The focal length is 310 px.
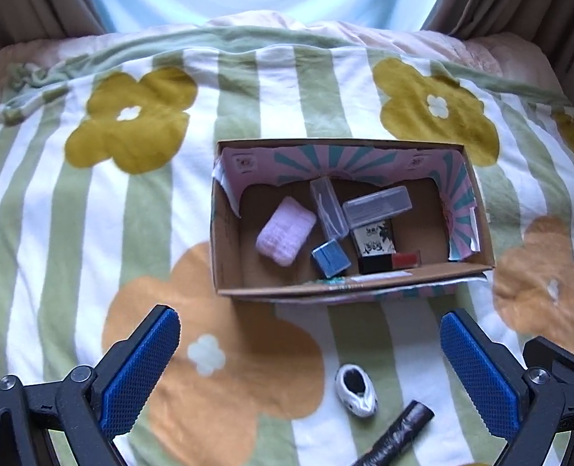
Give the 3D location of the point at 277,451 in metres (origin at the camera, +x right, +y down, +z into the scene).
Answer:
(-0.017, 0.258, 0.301)

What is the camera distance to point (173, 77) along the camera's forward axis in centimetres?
51.1

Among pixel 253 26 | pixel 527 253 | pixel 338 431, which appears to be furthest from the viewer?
pixel 253 26

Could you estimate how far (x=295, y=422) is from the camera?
1.062ft

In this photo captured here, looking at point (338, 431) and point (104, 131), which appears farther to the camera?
point (104, 131)

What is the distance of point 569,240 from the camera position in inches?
15.98

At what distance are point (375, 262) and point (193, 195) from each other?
0.872 ft

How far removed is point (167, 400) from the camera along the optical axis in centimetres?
32.1

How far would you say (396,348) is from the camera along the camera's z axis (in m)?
0.364

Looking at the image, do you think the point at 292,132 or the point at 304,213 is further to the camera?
the point at 292,132

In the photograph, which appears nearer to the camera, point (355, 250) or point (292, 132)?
point (355, 250)

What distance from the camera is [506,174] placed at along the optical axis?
0.443 m

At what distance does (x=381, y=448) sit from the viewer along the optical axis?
0.288m

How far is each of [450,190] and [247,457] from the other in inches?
17.26

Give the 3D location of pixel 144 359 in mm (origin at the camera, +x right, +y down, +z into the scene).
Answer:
(-47, 41, 88)

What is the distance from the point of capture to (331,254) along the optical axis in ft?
1.239

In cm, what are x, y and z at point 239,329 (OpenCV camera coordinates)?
(-6.1, 12.0, 37.1)

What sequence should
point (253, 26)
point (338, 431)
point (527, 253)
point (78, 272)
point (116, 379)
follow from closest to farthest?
point (116, 379), point (338, 431), point (78, 272), point (527, 253), point (253, 26)

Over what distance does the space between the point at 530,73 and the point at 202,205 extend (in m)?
0.892

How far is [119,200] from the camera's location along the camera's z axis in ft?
1.346

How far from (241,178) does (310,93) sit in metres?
0.235

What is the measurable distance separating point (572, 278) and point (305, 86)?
627 mm

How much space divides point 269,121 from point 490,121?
16.69 inches
